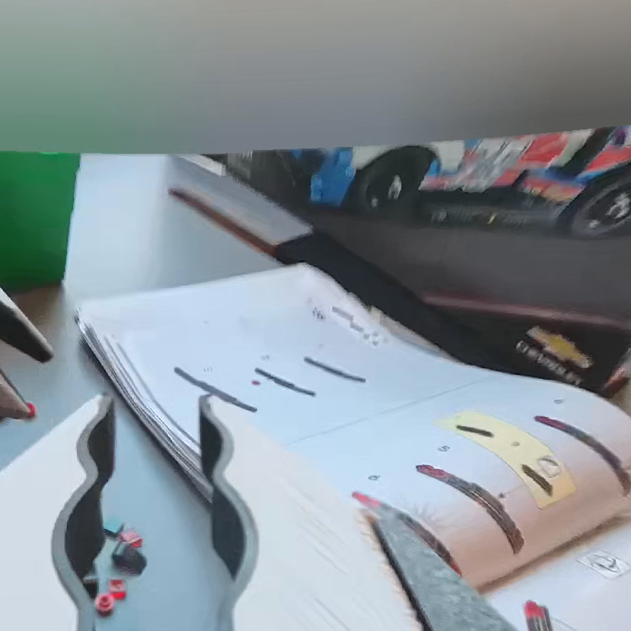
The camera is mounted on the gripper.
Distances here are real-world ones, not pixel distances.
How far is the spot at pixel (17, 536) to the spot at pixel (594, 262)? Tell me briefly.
About 0.406 m.
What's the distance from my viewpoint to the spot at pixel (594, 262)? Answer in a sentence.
The camera is 0.430 m from the spot at pixel (594, 262).
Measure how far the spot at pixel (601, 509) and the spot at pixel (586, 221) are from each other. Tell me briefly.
Around 0.188 m, point to point.
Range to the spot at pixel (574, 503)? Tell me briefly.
Depth: 0.289 m.
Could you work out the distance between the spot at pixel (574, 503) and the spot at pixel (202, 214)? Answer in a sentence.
It comes to 0.373 m.
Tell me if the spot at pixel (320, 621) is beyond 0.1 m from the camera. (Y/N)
N
